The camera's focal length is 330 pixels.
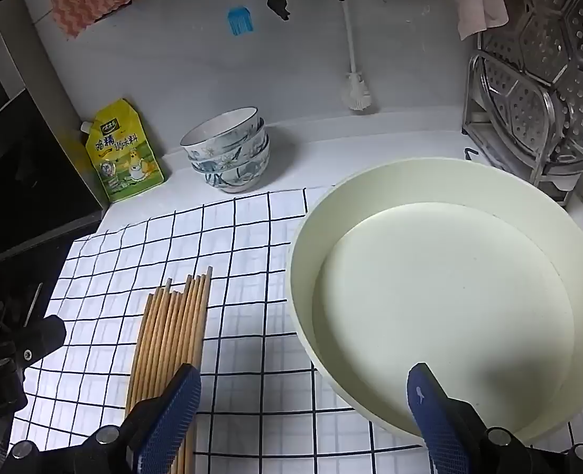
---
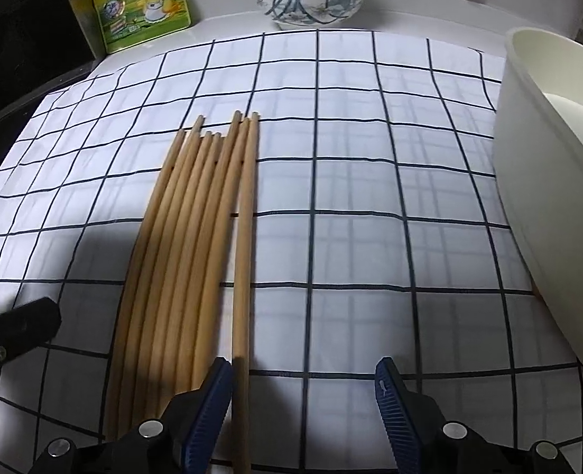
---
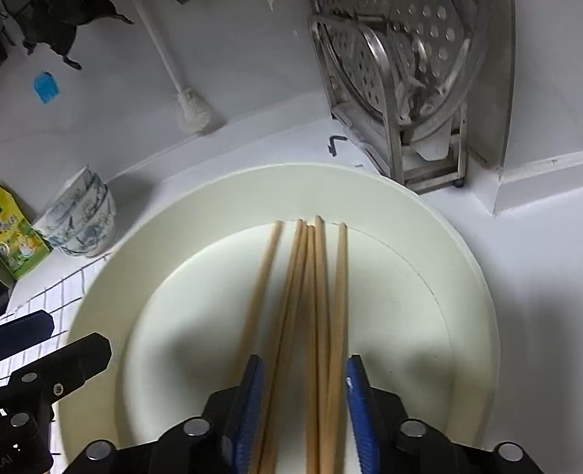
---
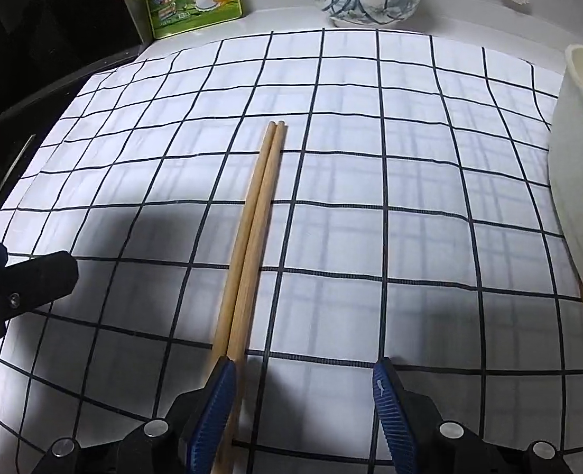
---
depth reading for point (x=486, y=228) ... 15 centimeters
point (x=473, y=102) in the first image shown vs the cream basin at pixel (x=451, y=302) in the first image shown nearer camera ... the cream basin at pixel (x=451, y=302) in the first image shown
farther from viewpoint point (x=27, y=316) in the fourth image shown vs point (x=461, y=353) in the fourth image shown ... point (x=27, y=316) in the fourth image shown
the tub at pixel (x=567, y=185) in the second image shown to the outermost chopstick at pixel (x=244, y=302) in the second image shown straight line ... 14 centimeters
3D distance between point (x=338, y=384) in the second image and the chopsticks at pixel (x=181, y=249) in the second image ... 10 centimeters
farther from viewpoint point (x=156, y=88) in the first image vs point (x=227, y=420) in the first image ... point (x=156, y=88) in the first image
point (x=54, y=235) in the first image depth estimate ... 57 centimeters
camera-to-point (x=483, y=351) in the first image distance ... 23 centimeters
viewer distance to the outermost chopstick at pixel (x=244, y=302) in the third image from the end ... 14 centimeters
